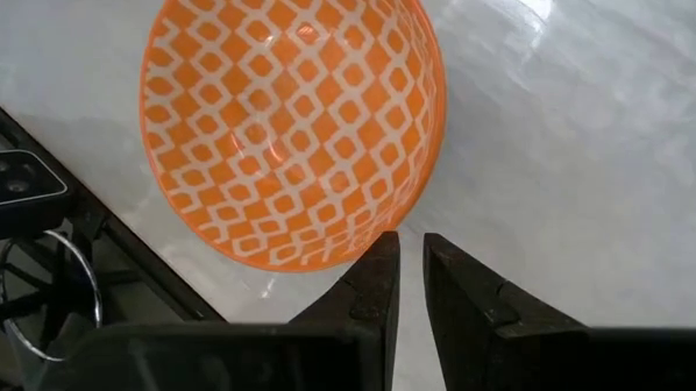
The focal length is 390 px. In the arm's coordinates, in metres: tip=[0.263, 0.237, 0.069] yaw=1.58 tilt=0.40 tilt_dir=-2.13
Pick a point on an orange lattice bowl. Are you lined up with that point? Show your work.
Orange lattice bowl: pixel (293, 83)
Going straight down, the gripper lands at: (459, 204)
Gap right in the picture ≈ -0.076 m
Gap up in the picture ≈ 0.056 m
Picture right, in the arm's axes = (cos(yaw), sin(yaw)) = (cos(1.58), sin(1.58)) = (-0.009, 1.000)
Picture up, in the arm's axes = (-sin(yaw), cos(yaw)) = (-1.000, -0.009)
Move = gap right · picture right + gap up · picture up = -0.076 · (-0.009, 1.000) + 0.056 · (-1.000, -0.009) = (-0.055, -0.077) m
Goal = tip + move = (0.263, 0.237) + (-0.055, -0.077) = (0.208, 0.160) m
Length of the move = √((-0.055)² + (-0.077)²) = 0.095 m
Lined up (within 0.02 m)? 0.095 ≥ 0.02, so no
